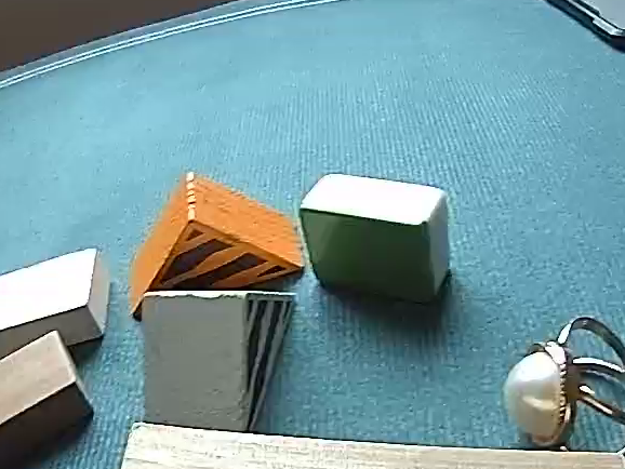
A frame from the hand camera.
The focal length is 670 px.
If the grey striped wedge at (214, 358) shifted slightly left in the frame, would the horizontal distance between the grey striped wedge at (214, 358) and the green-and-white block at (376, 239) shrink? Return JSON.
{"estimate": "no"}

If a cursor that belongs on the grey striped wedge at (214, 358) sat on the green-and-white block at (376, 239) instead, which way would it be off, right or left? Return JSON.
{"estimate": "right"}

